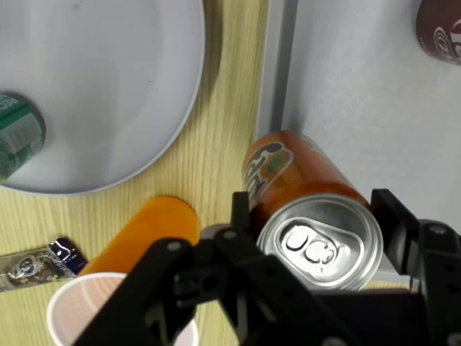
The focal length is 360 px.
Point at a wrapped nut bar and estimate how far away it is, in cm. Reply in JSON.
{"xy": [17, 270], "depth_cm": 33.2}
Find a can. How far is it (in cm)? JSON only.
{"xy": [301, 167], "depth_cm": 16.4}
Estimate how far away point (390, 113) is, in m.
0.27
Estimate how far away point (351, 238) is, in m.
0.15
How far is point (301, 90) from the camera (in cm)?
26.7
